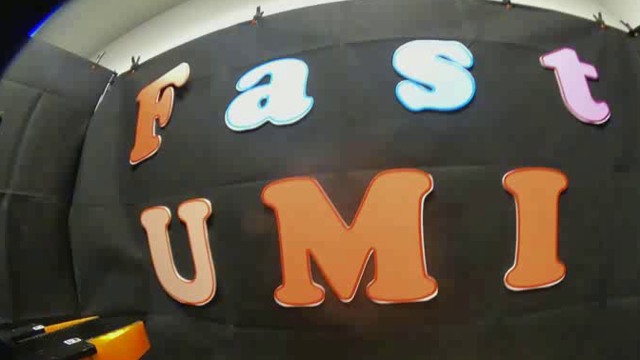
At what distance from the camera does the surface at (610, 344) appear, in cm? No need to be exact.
36 centimetres.
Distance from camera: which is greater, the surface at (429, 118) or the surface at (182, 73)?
The surface at (182, 73).
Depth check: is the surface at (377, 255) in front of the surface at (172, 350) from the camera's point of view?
Yes.
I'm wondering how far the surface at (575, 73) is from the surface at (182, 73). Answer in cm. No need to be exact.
104 centimetres.
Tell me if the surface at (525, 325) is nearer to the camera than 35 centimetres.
No.
